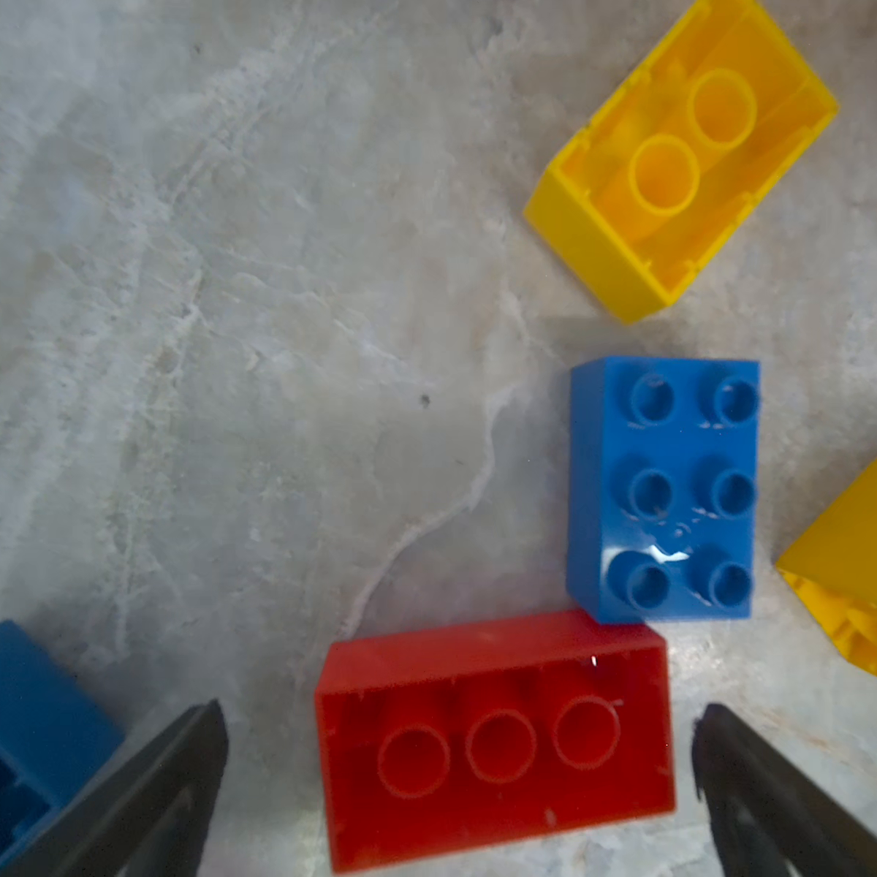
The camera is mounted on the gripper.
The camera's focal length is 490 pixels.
If I stand where the camera is, which way do I move my hand to go from the upside-down red lego @ (492, 741) to the blue six-stud lego @ (664, 485), left or right? right
Would it be false to say the upside-down red lego @ (492, 741) is to the left of the blue six-stud lego @ (664, 485) from the camera's view? no
With y growing downward, would a filter keeping objects whose y is smaller than the y of the blue six-stud lego @ (664, 485) keep the upside-down red lego @ (492, 741)? no
